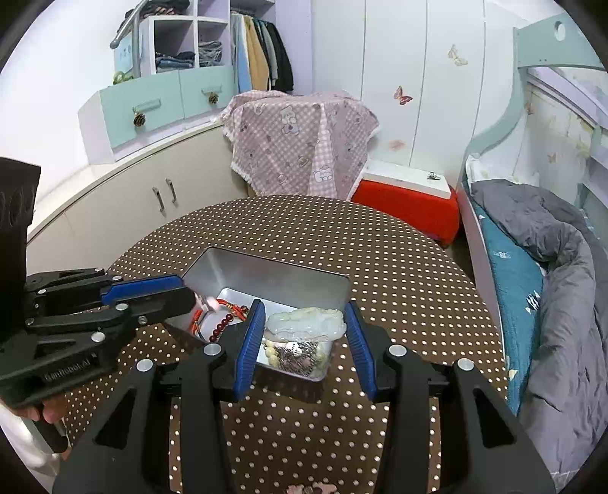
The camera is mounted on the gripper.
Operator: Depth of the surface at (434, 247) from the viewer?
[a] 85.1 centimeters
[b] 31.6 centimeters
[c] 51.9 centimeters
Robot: [b] 31.6 centimeters
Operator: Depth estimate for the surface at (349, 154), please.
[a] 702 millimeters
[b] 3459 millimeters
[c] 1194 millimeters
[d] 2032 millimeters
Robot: [c] 1194 millimeters
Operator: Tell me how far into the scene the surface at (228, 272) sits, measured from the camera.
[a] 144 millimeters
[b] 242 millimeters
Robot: [b] 242 millimeters
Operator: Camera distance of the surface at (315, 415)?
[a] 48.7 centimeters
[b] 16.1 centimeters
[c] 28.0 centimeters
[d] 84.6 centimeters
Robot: [b] 16.1 centimeters
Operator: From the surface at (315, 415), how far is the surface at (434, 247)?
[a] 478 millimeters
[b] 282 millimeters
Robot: [b] 282 millimeters
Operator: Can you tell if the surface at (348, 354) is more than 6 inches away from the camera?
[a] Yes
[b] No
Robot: [a] Yes
